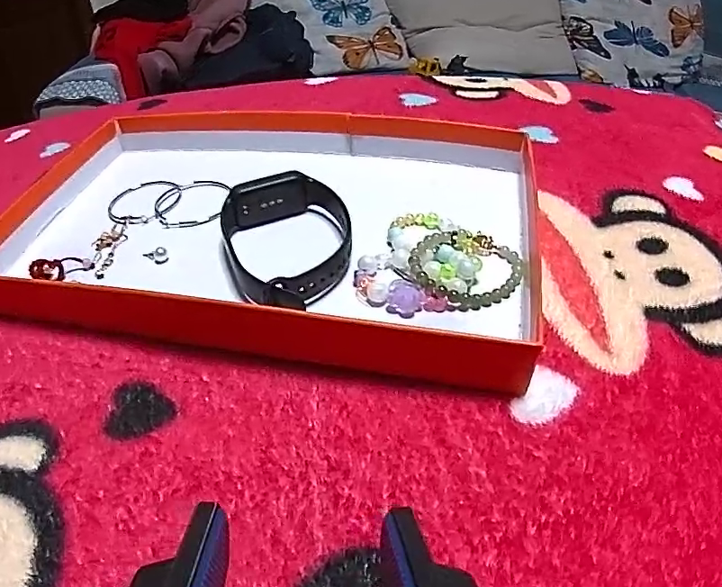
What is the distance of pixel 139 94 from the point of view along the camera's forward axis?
4.438ft

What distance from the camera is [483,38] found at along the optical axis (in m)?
1.621

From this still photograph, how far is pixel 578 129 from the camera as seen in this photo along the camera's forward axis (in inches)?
16.07

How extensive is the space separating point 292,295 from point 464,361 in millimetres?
78

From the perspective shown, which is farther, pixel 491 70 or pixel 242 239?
pixel 491 70

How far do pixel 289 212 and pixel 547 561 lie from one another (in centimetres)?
22.6

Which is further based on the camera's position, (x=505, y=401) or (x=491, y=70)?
(x=491, y=70)

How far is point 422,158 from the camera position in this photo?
35.9 centimetres

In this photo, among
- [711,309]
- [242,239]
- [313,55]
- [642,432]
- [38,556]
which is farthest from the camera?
[313,55]

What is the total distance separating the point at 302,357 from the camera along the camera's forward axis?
22.7cm

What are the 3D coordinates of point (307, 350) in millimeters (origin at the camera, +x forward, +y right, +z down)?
(223, -22, 23)

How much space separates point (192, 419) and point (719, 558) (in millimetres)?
208

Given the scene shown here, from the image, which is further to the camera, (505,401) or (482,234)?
(482,234)

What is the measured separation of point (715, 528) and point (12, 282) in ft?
1.071

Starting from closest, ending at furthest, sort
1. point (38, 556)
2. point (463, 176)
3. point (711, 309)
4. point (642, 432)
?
point (38, 556), point (642, 432), point (711, 309), point (463, 176)

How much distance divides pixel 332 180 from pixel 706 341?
9.19 inches

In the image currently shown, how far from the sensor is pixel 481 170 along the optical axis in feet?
1.156

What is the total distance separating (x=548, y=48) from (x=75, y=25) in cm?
185.6

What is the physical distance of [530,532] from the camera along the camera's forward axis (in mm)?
167

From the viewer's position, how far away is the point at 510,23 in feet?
5.385

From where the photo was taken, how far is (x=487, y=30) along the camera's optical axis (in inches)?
64.36

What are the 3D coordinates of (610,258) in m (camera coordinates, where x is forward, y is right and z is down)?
(0.280, 0.136, -0.022)

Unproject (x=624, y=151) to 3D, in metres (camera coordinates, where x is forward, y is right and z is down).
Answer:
(0.377, 0.199, -0.112)
